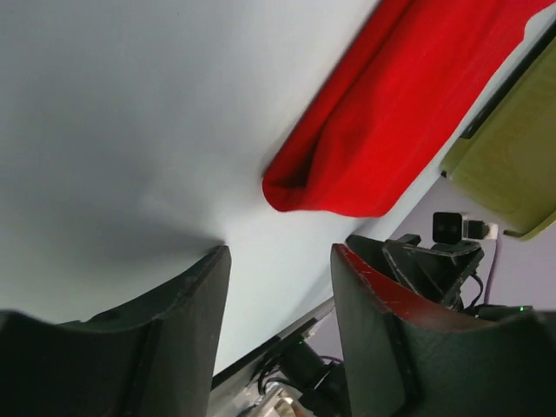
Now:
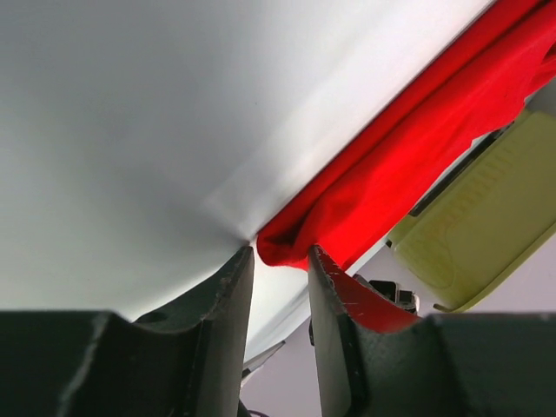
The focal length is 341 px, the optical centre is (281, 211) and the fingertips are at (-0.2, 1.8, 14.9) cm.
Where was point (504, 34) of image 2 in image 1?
out of view
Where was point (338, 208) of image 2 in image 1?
[348, 139]
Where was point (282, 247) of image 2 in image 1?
[293, 190]
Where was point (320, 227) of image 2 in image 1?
[331, 163]
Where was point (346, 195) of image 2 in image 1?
[353, 121]
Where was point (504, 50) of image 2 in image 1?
out of view
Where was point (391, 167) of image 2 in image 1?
[407, 76]
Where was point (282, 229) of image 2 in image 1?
[287, 170]
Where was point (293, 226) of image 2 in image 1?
[300, 165]
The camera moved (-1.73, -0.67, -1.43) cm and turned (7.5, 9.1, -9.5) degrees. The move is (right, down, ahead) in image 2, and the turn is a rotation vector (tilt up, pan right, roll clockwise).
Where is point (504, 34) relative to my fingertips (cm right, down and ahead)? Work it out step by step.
In image 1: out of view, so can't triangulate
Depth by eye ≈ 14.4 cm
Right of the camera ≈ 9.6 cm
Down from the camera ≈ -7.6 cm
From the fingertips = (right, down, depth) - fingertips = (9.6, -7.6, 14.4) - (-0.2, 1.8, 14.9) = (9.8, -9.4, -0.5) cm
If I closed now, would that point be between the fingertips? no
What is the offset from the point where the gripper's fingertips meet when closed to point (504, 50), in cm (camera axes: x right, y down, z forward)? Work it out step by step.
In image 1: out of view, so can't triangulate
Depth by eye ≈ 14.4 cm
Right of the camera ≈ 9.6 cm
Down from the camera ≈ -6.9 cm
From the fingertips = (right, down, depth) - fingertips = (9.6, -6.9, 14.4) - (-0.2, 1.8, 14.9) = (9.8, -8.7, -0.5) cm
If I closed now, would that point be between the fingertips? no
